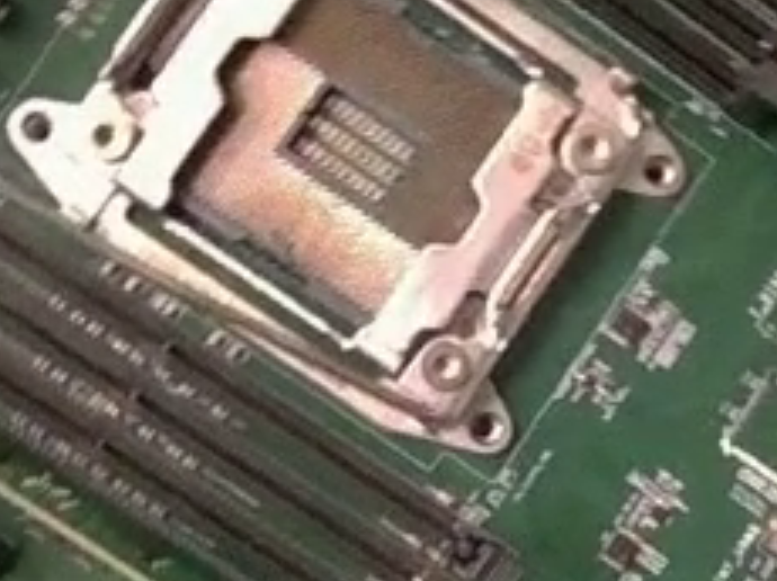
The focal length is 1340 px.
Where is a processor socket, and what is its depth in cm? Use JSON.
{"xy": [326, 136], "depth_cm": 23.5}
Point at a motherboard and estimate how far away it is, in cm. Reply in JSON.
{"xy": [234, 407], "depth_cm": 23.2}
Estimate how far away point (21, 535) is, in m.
0.234
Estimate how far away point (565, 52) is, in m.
0.239
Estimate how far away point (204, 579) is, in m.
0.234
